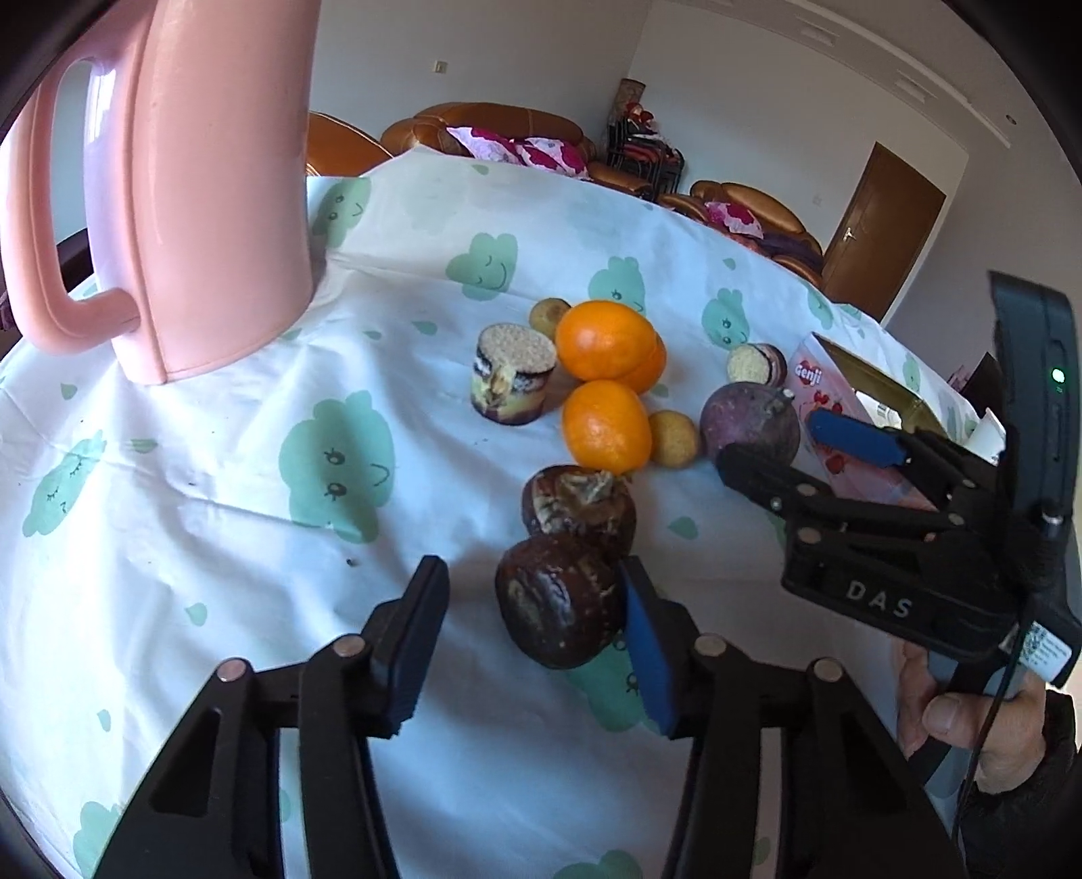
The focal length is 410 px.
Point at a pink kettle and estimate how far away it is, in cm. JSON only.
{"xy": [223, 236], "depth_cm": 12.4}
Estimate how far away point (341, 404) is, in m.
0.153
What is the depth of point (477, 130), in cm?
178.0
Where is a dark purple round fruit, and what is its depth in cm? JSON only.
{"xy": [558, 593], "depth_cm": 10.0}
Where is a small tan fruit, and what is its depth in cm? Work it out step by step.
Pixel: (674, 431)
Opposite edges: (673, 411), (676, 468)
Size in pixels = √((676 − 673)² + (468 − 411)²) = 57 px
Physical size ≈ 2.4 cm
Depth = focal length × physical size / size in pixels = 410 × 2.4 / 57 = 17.3 cm
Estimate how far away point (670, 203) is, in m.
2.817
